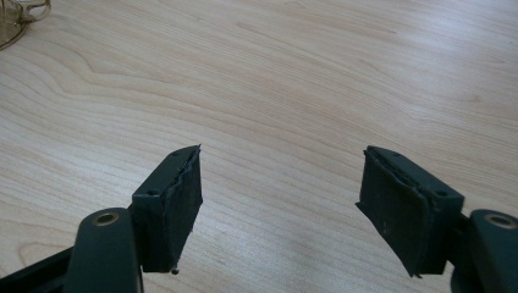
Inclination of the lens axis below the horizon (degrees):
57 deg
